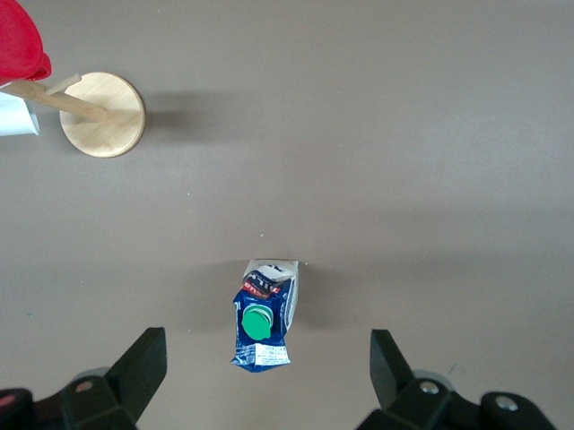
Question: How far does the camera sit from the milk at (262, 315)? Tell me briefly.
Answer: Looks like 357 millimetres.

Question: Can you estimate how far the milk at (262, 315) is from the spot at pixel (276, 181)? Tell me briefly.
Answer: Straight line: 240 millimetres.

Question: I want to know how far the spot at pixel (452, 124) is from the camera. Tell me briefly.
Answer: 527 millimetres from the camera.

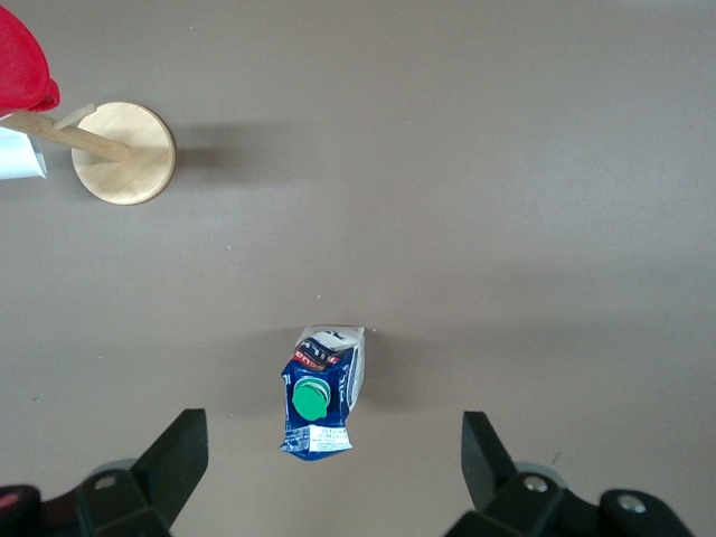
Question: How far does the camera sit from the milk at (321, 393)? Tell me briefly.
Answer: Looks like 369 millimetres.

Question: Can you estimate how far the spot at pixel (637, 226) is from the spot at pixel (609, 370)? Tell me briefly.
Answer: Straight line: 191 millimetres.

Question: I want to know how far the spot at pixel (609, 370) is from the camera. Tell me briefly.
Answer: 568 millimetres from the camera.

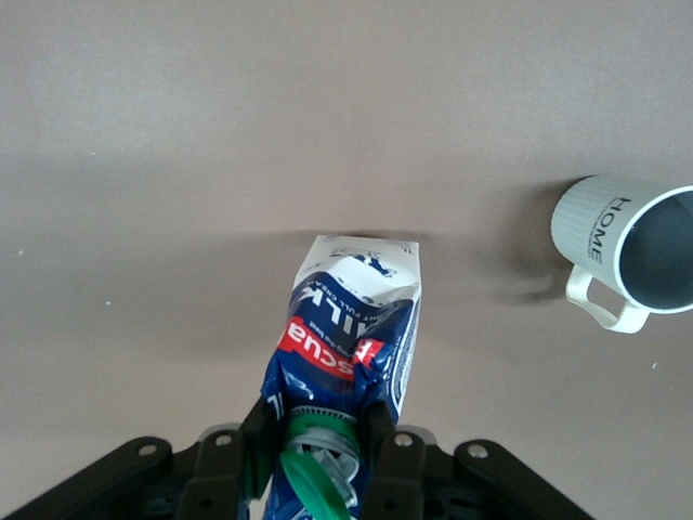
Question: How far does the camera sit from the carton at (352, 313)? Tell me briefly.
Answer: Looks like 188 millimetres.

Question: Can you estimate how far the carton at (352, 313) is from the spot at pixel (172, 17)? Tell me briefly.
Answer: Straight line: 269 millimetres.

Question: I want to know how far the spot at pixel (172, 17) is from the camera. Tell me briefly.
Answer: 305 millimetres from the camera.

